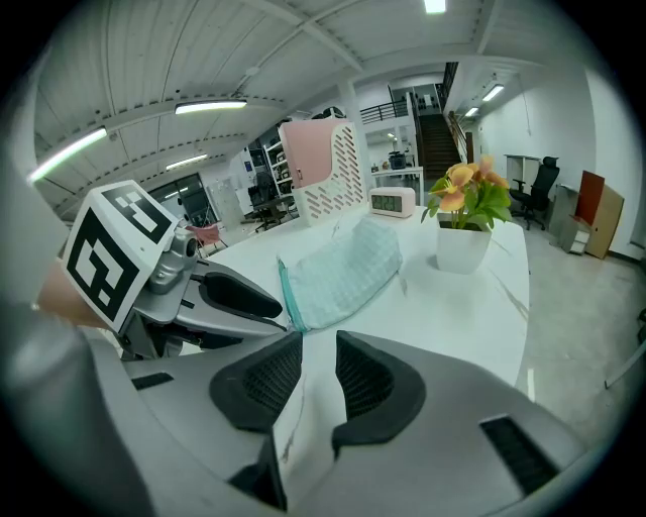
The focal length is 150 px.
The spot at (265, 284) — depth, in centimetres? 26.8 cm
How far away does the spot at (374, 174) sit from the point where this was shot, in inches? 86.9 in
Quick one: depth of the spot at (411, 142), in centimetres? 323.4 cm
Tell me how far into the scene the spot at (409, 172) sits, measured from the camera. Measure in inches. 72.7 in
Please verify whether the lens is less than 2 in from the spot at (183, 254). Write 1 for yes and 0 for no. 0
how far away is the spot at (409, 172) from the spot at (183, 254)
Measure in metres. 2.524 m
